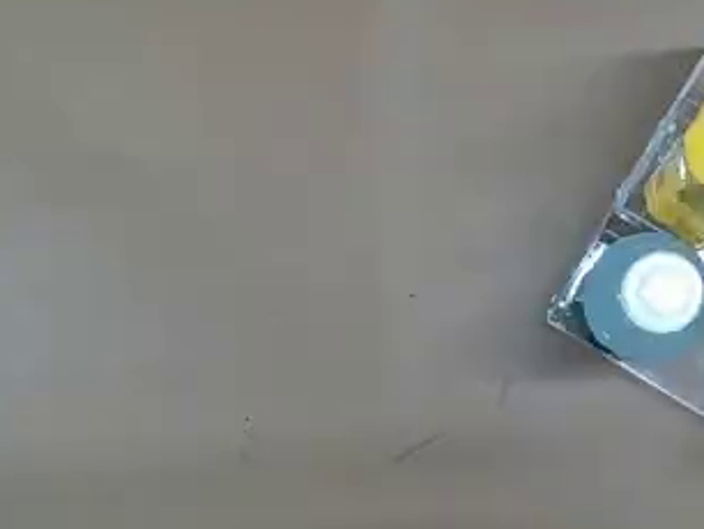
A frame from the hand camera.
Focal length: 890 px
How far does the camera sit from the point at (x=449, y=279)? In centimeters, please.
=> roughly 65.7 centimeters
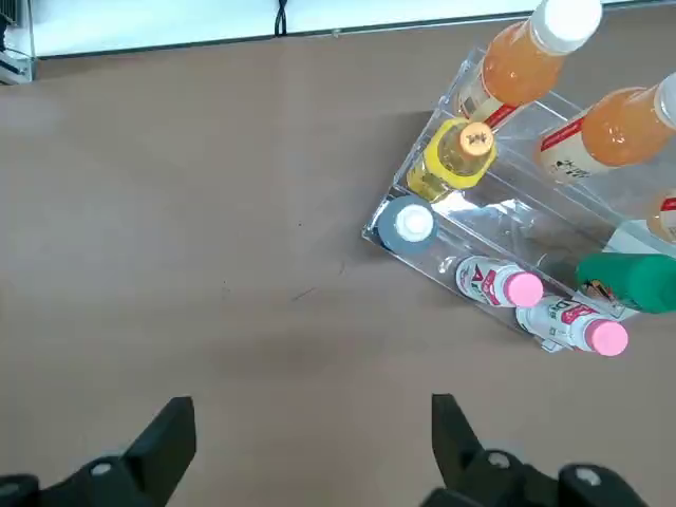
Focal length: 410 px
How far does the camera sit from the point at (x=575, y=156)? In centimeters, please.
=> roughly 37.8 centimeters
